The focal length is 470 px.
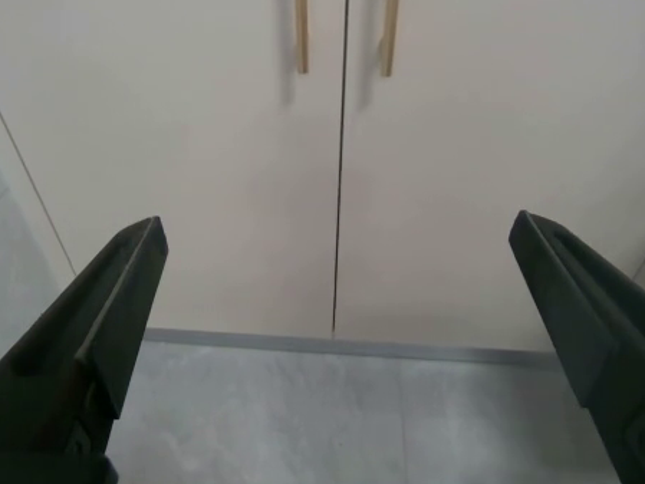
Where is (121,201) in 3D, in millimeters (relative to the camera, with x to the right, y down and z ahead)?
(-243, -49, 553)

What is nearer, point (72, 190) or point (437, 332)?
point (72, 190)

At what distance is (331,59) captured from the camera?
0.43m

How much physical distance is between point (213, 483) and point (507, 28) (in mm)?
665

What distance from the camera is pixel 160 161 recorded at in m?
0.51

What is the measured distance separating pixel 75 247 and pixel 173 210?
16.7 cm

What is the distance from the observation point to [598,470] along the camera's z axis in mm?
681

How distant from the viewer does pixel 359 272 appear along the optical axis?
612 mm

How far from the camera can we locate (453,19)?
40.1cm

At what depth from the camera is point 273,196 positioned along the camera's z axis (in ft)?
1.76

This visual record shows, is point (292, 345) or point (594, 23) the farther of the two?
point (292, 345)

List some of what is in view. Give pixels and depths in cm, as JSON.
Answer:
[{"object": "cabinet doors", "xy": [351, 131], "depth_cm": 47.6}]

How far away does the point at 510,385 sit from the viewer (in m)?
0.78

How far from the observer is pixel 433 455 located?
2.262 feet

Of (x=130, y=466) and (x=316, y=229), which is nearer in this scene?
(x=316, y=229)

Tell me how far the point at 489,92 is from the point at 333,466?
540 mm

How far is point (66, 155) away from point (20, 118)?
0.187 feet

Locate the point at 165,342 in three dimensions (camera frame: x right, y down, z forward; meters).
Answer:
(-0.281, 0.180, 0.823)
